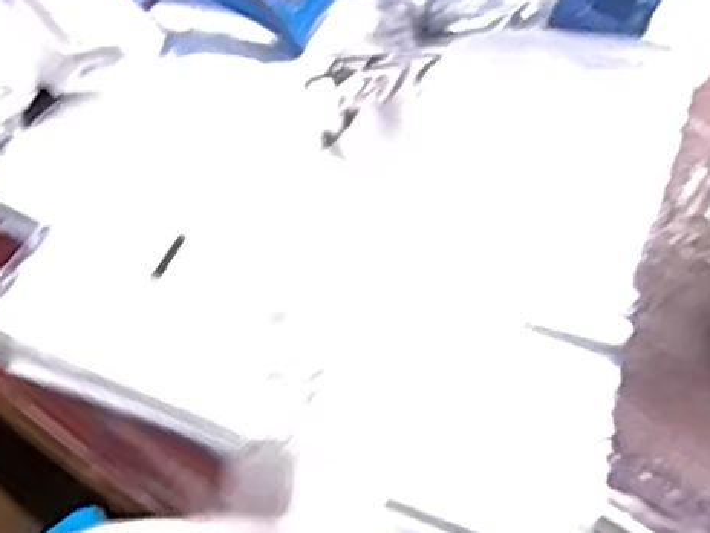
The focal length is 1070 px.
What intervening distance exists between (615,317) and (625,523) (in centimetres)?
11.2

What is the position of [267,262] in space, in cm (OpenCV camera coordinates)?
(-4.5, -0.2, 54.7)

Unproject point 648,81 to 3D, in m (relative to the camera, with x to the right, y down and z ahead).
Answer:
(0.177, -0.112, 0.671)

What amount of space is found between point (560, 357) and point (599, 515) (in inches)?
3.22

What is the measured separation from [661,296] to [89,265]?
0.307 meters

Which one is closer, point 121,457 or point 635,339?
point 121,457

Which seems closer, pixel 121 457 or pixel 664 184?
pixel 121 457

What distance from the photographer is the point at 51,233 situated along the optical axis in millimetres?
571

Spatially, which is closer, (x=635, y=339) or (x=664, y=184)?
(x=635, y=339)

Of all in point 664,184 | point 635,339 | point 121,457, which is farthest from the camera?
point 664,184

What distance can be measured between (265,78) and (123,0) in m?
0.110

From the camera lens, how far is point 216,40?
65.4cm

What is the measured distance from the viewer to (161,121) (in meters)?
0.607

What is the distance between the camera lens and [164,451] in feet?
1.634

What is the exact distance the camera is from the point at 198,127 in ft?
1.975

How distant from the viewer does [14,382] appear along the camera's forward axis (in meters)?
0.521

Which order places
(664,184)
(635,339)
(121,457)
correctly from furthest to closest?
(664,184) → (635,339) → (121,457)

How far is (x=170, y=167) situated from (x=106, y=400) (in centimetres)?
14.2

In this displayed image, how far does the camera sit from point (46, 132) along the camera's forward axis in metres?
0.608

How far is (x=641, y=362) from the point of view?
1.874 ft

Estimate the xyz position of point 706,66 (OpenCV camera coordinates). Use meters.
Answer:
(0.219, -0.125, 0.698)

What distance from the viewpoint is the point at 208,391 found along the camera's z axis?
0.508m

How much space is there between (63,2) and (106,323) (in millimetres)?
217
